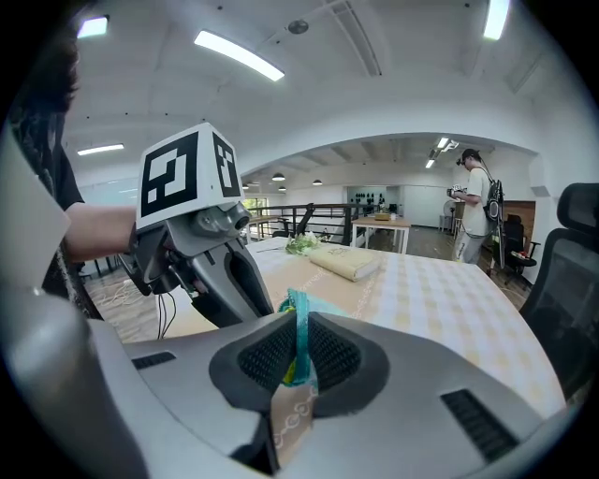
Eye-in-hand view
Which is nearer in depth, the surface at (273,152) or the surface at (291,135)?
A: the surface at (273,152) B: the surface at (291,135)
Answer: B
How much deeper does the surface at (304,142) sit in the image than the surface at (406,224)?
A: 6.2 feet B: 3.4 feet C: 11.1 feet D: 1.9 feet
Answer: B
Is the surface at (240,228) nearer to the camera than the surface at (210,194), or the other way round?
A: the surface at (240,228) B: the surface at (210,194)
Answer: B
